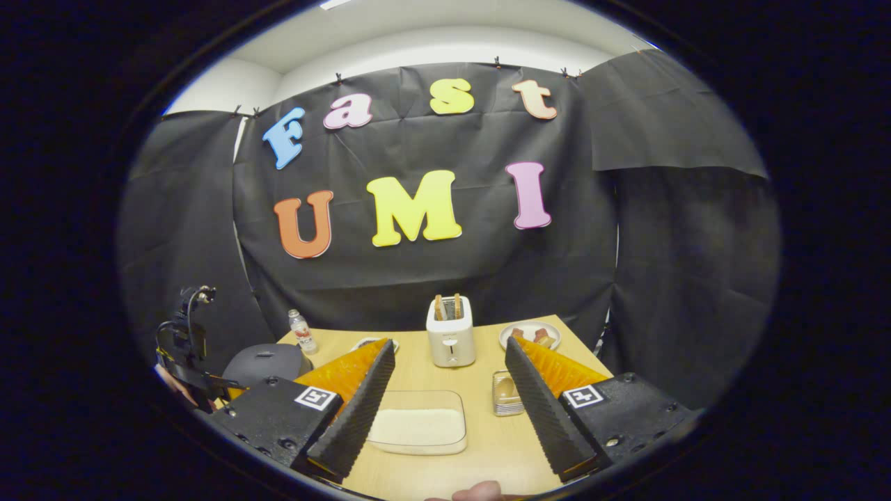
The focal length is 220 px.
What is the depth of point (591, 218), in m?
0.885
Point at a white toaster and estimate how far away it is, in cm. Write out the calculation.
Position in the image: (450, 332)
Opposite edges: (428, 334), (472, 330)
Span in pixels = √((472 − 428)² + (334 − 330)²) = 44 px
Actual span ≈ 11.6 cm
Depth = focal length × actual span ÷ span in pixels = 220 × 11.6 ÷ 44 = 58.0 cm
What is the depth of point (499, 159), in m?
0.871
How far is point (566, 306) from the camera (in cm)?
95.0
